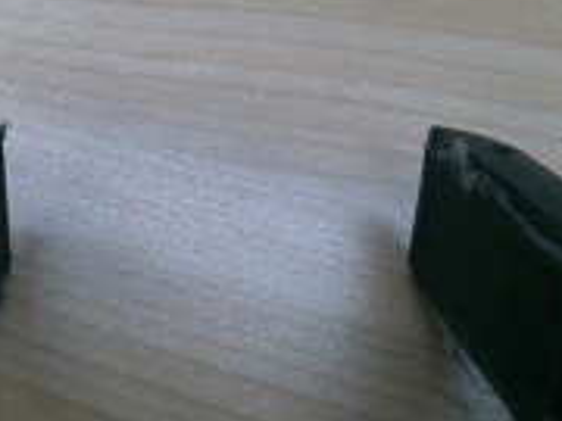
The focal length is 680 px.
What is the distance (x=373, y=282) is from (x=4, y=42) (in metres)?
0.078

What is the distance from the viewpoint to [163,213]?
11.0cm

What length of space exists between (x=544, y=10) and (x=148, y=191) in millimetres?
85

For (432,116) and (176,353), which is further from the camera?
(432,116)

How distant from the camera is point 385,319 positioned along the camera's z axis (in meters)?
0.111

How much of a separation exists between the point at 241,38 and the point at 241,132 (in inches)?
0.78

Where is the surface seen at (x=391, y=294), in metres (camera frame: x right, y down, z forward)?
(0.016, 0.013, 0.110)

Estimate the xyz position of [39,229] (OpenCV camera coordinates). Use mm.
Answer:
(-39, 3, 106)

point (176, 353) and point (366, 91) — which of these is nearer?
point (176, 353)

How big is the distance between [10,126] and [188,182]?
0.108 ft

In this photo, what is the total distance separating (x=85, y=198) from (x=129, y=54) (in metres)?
0.030

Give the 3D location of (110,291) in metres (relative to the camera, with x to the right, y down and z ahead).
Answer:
(-0.027, 0.013, 0.104)

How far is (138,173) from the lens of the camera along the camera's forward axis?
0.112 meters

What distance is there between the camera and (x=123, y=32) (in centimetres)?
12.2

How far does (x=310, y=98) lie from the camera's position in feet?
0.403

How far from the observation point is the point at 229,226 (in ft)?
0.364

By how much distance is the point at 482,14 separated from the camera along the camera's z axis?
137mm

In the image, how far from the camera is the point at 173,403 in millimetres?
99

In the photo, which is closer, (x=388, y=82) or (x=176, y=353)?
(x=176, y=353)

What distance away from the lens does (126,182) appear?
4.38 inches
